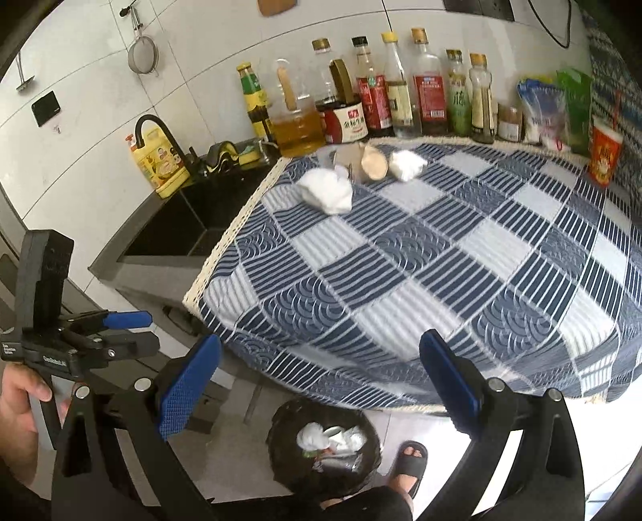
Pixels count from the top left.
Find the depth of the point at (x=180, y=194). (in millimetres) The point at (x=180, y=194) appears at a camera distance of 701 mm.
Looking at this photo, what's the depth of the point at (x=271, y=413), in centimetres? The z-distance from the camera to the point at (x=271, y=413) is 95 cm.
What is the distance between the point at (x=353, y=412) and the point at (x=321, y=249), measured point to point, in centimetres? Going straight from the point at (x=353, y=412) to the point at (x=321, y=249) covers 40 cm.
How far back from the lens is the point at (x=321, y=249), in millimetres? From the viewpoint of this photo, the point at (x=321, y=249) is 304 mm away.
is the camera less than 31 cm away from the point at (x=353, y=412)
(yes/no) No
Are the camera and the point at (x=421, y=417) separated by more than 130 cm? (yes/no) No
